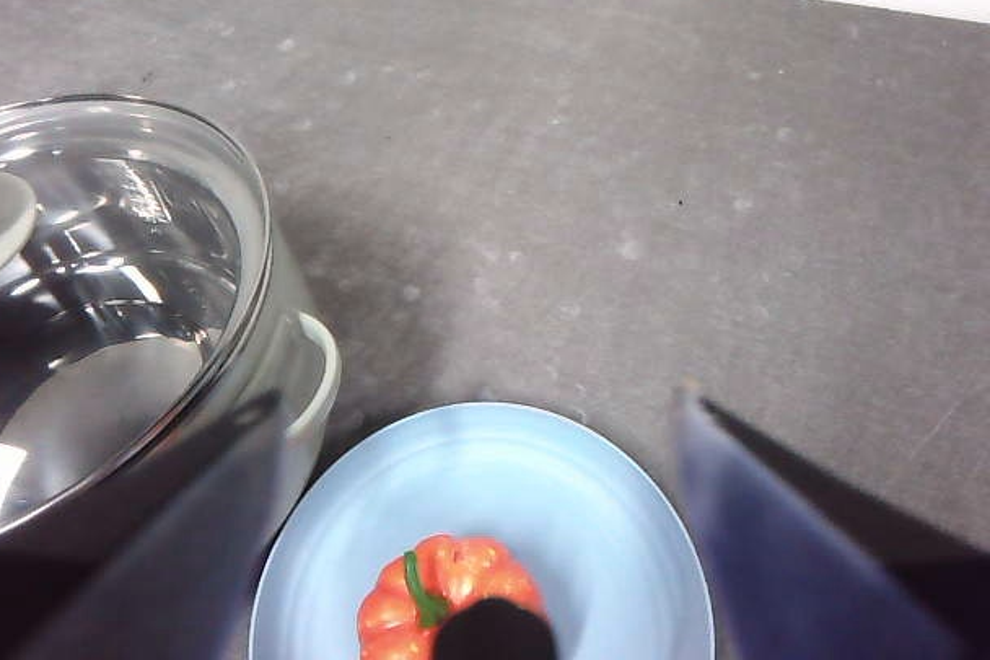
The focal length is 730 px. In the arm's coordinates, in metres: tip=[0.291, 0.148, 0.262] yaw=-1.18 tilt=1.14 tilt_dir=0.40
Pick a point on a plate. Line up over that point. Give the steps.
Plate: pixel (583, 515)
Where the gripper would land: below the image
Gap right in the image ~ 0.049 m
Gap up in the image ~ 0.089 m
Image right, in the arm's axes = (cos(yaw), sin(yaw)) = (cos(-1.18), sin(-1.18)) = (0.381, -0.925)
Image up, in the arm's axes = (-sin(yaw), cos(yaw)) = (0.925, 0.381)
Move = gap right * image right + gap up * image up = 0.049 * (0.381, -0.925) + 0.089 * (0.925, 0.381) = (0.101, -0.011) m
Target = tip + move = (0.291, 0.148) + (0.101, -0.011) = (0.392, 0.137) m
Distance to move = sqrt(0.101**2 + (-0.011)**2) = 0.102 m
Already lined up (within 0.02 m)? 0.102 >= 0.02, so no
